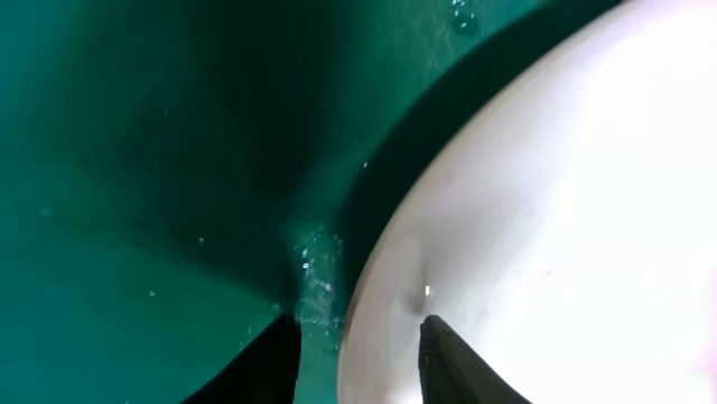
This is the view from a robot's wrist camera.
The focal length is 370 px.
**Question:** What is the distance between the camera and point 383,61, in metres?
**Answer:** 0.078 m, roughly.

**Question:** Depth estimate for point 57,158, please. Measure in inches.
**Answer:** I'd estimate 3.1 in.

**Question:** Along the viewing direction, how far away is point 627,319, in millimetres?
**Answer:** Its depth is about 115 mm.

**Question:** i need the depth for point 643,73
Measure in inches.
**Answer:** Roughly 3.3 in.

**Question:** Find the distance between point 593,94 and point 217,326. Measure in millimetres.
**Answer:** Around 113 mm, point to point.

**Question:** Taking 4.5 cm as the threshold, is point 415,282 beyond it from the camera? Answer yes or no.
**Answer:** Yes

